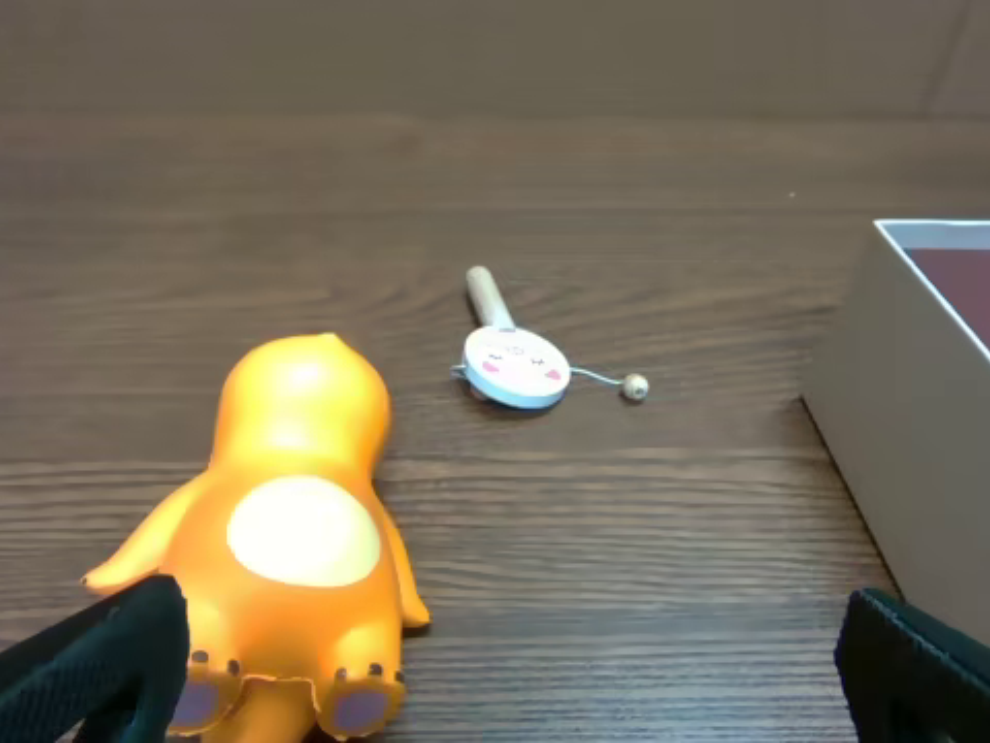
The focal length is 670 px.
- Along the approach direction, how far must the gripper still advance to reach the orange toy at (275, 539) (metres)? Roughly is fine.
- 0.06 m
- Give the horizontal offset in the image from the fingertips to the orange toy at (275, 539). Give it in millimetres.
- 60 mm to the left
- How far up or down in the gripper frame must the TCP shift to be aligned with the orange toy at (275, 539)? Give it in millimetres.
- 38 mm down
